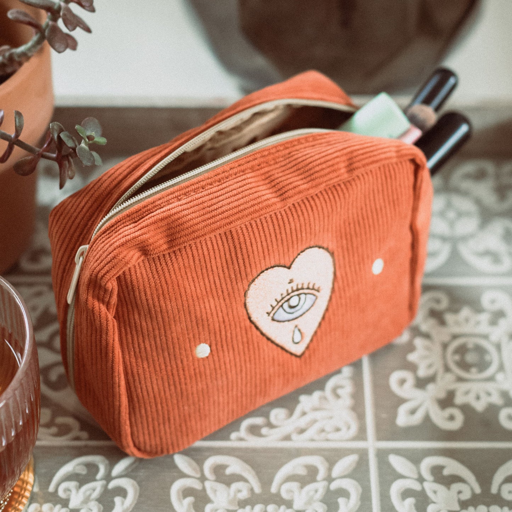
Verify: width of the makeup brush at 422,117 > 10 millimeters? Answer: Yes.
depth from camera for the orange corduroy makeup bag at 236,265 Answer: 589 millimeters.
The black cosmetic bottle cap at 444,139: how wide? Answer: 23 millimeters.
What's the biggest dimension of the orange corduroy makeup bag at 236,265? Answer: 245 millimeters.
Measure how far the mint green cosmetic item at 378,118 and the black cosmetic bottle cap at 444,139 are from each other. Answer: 49 millimeters.
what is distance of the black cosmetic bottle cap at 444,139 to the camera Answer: 664 millimeters.
